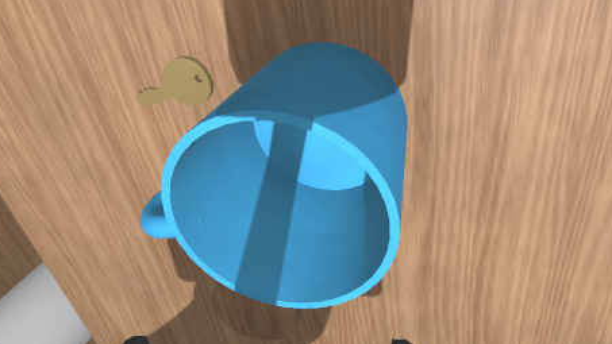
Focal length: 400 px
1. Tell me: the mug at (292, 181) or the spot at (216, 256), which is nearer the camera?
The spot at (216, 256)
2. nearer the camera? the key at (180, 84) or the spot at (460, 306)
The key at (180, 84)
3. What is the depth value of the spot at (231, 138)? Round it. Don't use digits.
Eighteen centimetres
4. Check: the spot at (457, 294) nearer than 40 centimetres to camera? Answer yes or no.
Yes
